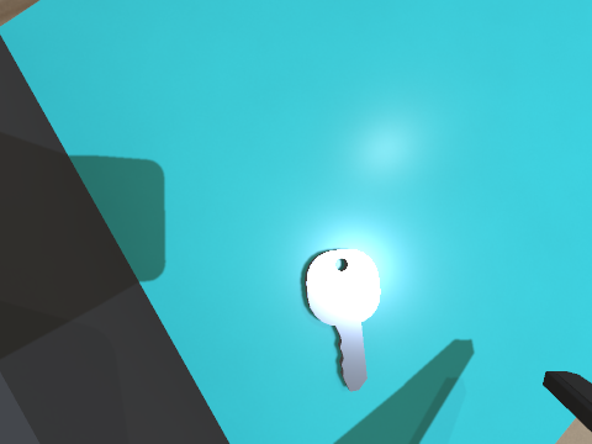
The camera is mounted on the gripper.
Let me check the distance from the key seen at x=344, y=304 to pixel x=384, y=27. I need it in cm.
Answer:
roughly 9.4cm
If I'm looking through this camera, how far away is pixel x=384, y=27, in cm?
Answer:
It's 10.7cm away.
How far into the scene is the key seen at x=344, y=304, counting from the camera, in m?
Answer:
The depth is 0.094m.
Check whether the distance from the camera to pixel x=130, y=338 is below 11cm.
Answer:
Yes.
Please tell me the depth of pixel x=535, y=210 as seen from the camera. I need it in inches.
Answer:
Approximately 4.3in.
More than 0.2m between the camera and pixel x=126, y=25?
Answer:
No.
